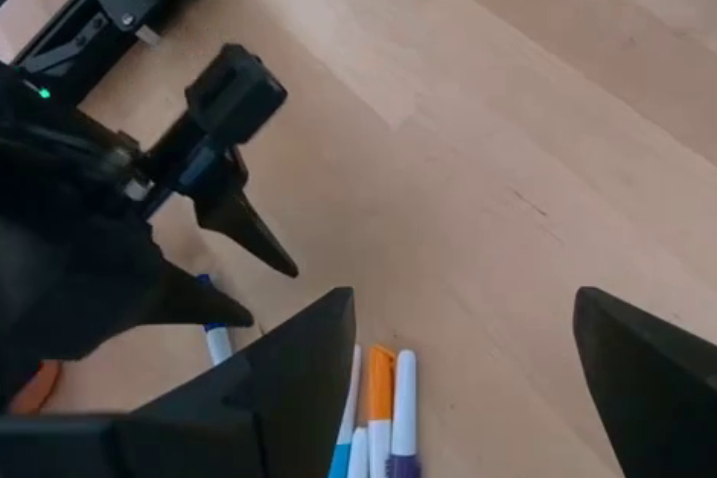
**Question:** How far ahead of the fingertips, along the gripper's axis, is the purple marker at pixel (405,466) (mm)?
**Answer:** 88 mm along the approach axis.

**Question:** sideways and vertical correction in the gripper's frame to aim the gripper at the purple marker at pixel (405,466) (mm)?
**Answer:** It's 20 mm left and 136 mm down.

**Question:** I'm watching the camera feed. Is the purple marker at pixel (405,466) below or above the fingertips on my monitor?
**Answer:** The purple marker at pixel (405,466) appears below the fingertips in the frame.

